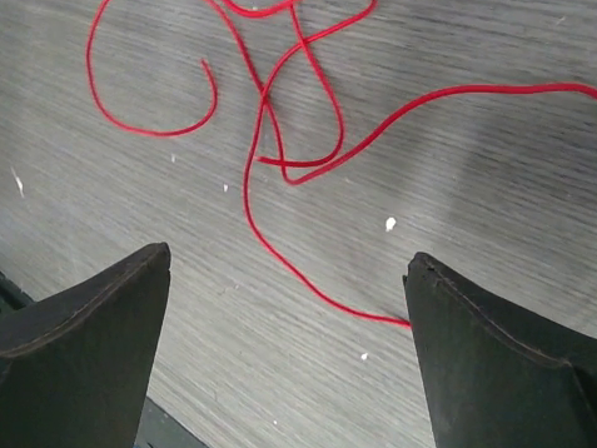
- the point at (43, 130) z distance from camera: 0.295 meters.
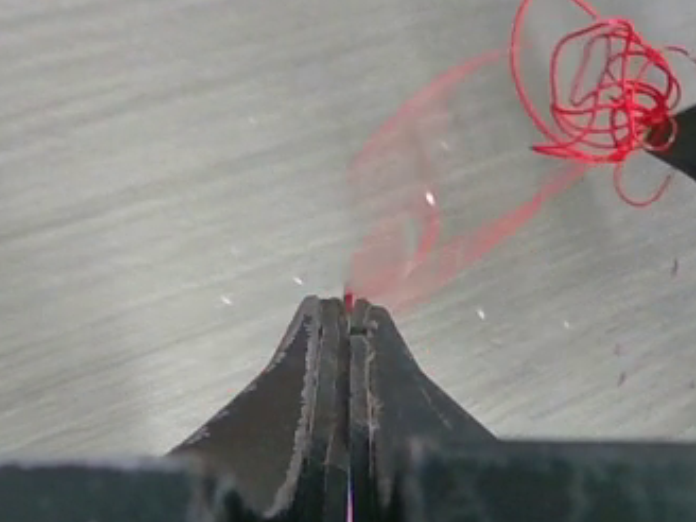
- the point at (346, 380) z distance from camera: 0.105 meters.
